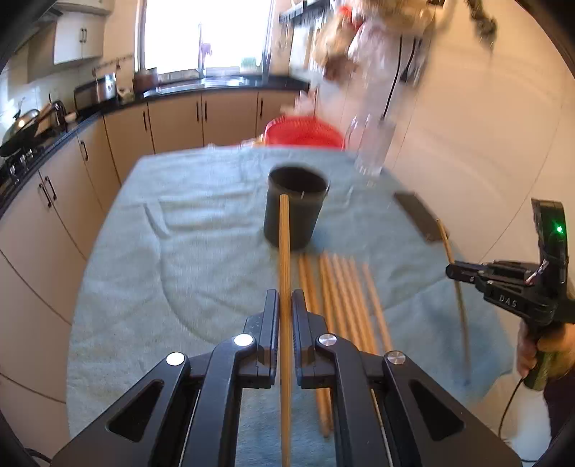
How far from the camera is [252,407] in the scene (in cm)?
17.1

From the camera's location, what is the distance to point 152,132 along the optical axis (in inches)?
45.62

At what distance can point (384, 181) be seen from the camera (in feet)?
1.750

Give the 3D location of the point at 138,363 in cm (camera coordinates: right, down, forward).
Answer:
(-16.4, 13.8, 17.5)

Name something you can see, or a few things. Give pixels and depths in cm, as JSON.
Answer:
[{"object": "teal cloth", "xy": [187, 223], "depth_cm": 33.8}, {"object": "dark holder cup", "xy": [295, 208], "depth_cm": 26.9}, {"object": "wooden chopstick", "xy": [284, 252], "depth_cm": 13.8}]

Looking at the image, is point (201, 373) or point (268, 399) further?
point (268, 399)

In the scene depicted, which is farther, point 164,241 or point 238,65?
point 238,65

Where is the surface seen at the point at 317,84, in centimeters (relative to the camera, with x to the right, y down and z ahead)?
(19.4, -94.8, 110.7)

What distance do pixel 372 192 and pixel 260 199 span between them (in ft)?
0.874

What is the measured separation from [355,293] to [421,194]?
508 millimetres

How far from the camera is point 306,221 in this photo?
0.291 metres

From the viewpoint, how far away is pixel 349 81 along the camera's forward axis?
2.682ft

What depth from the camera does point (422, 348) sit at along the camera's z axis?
9.00 inches

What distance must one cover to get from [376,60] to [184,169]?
72.1 centimetres

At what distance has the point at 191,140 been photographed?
1301 mm

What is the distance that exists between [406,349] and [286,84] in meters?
1.604

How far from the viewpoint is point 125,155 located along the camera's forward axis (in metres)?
1.188

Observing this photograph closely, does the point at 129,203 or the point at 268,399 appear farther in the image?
the point at 129,203
